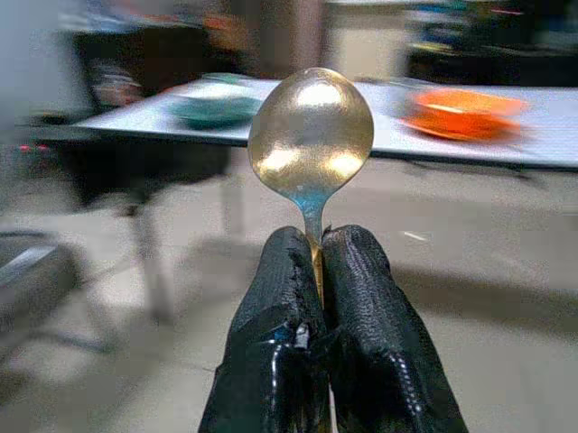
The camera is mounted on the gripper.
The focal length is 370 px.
Of point (x=316, y=133) and point (x=353, y=331), the lower depth value goes to point (x=353, y=331).
Of point (x=330, y=82) and point (x=265, y=272), the lower depth value goes to point (x=265, y=272).
Of point (x=458, y=100) and point (x=325, y=144), the lower depth value goes to point (x=325, y=144).
The 3D distance between point (x=328, y=419) and point (x=316, y=133) comes to eight centimetres.
In camera coordinates, point (x=328, y=419) has a depth of seven centimetres.
